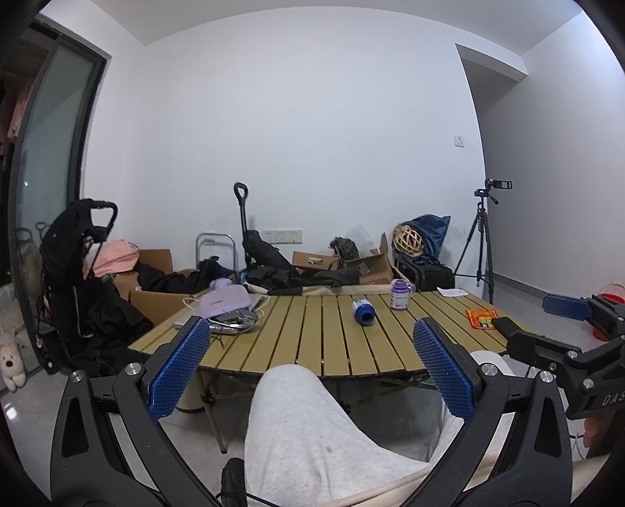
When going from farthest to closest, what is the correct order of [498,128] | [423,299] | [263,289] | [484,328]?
[498,128] > [263,289] > [423,299] > [484,328]

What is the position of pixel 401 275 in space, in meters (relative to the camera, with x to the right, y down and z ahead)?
(0.445, 0.121, 1.122)

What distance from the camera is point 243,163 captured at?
4.821 feet

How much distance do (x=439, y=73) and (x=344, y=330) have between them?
2010 millimetres

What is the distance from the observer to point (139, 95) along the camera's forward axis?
4.505ft

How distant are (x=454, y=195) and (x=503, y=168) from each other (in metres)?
0.59

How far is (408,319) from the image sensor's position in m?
0.68

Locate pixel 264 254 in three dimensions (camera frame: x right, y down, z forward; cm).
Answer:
(-24.4, 1.8, 125.0)

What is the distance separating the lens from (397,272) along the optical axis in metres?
1.17

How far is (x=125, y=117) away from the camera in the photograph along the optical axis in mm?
1347

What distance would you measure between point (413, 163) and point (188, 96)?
173.4cm

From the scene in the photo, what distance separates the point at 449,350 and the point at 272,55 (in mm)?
1993

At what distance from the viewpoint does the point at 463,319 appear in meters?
0.63

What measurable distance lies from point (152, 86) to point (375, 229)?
2209 millimetres

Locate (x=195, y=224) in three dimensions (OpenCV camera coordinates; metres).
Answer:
(-0.804, -0.180, 1.526)

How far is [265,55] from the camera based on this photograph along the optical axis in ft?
4.40

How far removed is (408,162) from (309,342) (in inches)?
52.47

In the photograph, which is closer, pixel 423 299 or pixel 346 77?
pixel 423 299

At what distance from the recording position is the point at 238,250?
5.055 ft

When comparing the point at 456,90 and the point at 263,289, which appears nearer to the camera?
the point at 263,289

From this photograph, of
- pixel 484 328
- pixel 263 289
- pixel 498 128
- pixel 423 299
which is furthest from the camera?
pixel 498 128

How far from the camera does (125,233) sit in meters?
1.52
